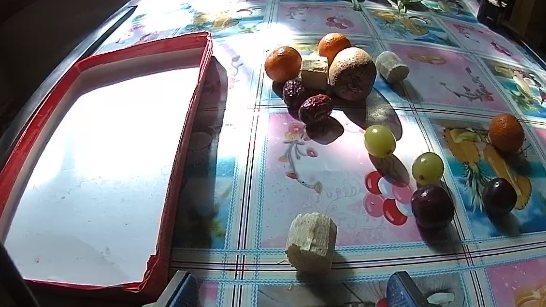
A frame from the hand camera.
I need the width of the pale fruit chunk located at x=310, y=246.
2.6 centimeters

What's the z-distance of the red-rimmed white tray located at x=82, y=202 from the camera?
19.5 centimeters

